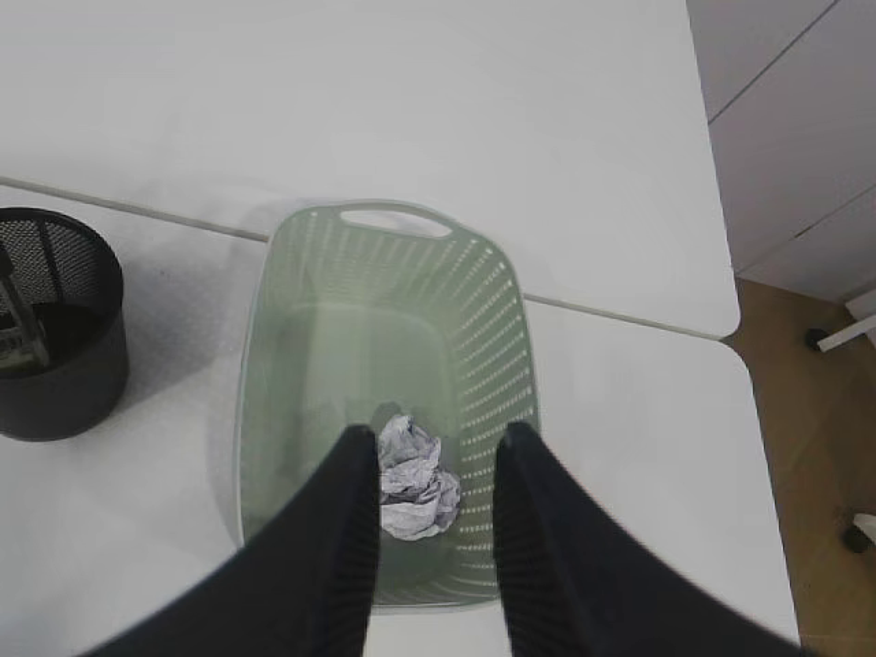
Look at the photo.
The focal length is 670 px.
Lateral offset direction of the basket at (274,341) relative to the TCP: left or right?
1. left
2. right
1. left
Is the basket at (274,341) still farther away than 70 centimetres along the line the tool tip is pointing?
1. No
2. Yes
1. No
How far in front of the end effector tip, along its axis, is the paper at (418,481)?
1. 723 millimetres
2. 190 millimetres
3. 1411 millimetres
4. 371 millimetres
2. 190 millimetres
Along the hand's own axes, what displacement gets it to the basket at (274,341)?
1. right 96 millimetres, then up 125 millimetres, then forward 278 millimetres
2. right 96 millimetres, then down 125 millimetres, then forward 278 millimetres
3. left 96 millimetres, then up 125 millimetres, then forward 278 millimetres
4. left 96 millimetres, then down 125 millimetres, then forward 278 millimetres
4. left 96 millimetres, then down 125 millimetres, then forward 278 millimetres
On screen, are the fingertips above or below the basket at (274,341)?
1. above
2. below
2. below
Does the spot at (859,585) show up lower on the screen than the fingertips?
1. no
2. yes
2. yes
